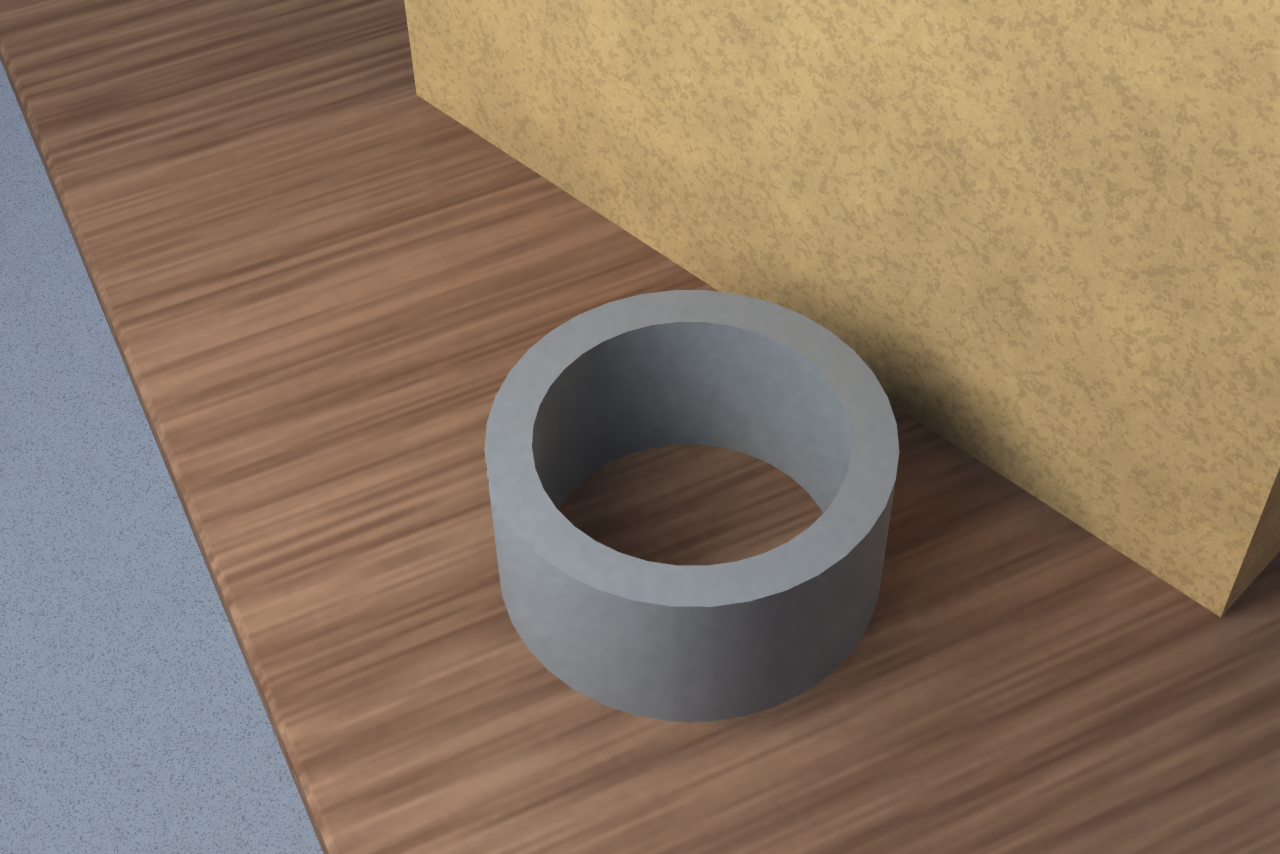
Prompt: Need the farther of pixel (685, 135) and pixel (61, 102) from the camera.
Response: pixel (61, 102)

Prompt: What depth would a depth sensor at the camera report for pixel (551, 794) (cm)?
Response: 43.3

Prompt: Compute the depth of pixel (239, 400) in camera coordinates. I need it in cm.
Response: 51.5

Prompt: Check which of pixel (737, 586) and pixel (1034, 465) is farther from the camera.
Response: pixel (1034, 465)

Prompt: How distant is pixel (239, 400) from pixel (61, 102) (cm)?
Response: 15.0

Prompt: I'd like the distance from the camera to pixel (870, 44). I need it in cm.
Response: 43.4

